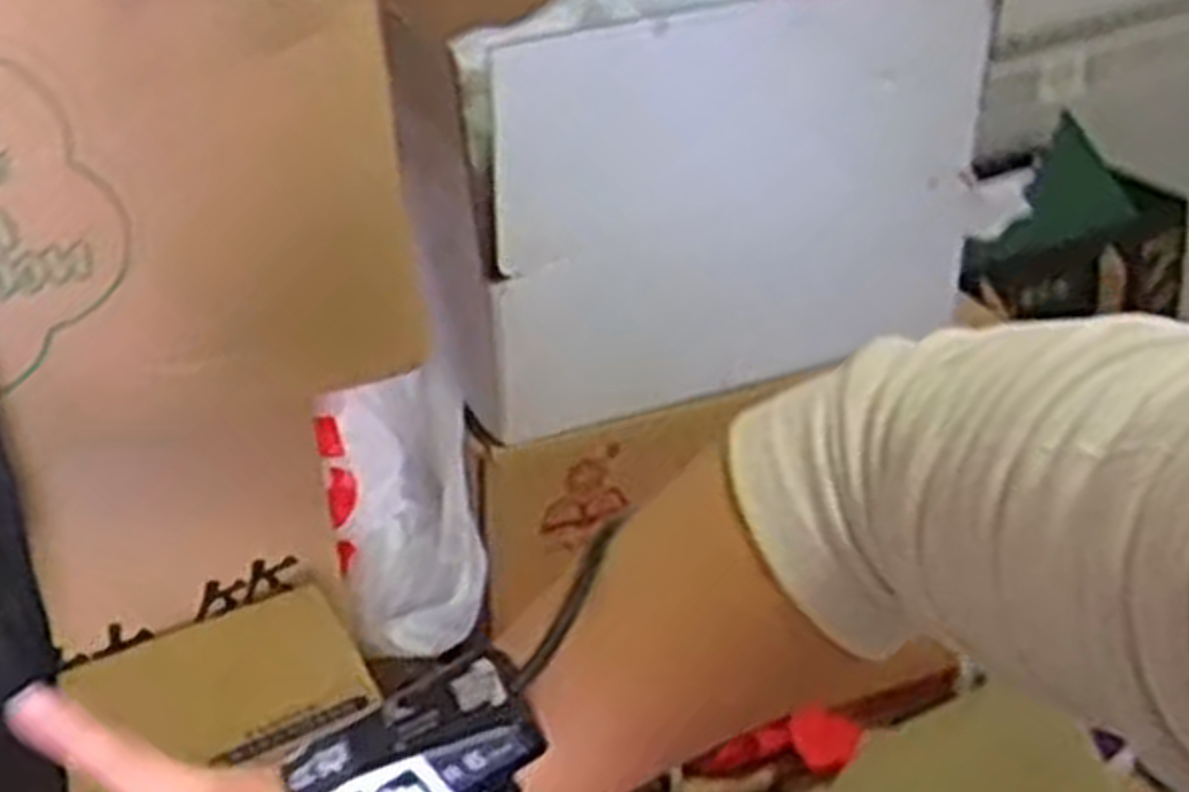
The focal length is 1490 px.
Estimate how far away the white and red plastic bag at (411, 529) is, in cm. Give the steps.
Opposite edges: (380, 380), (431, 658)
True span ≈ 18.9 cm
Apparent span = √((431 - 380)² + (658 - 380)²) = 283 px
Distance = focal length × true span / apparent span = 1490 × 18.9 / 283 = 99.5 cm
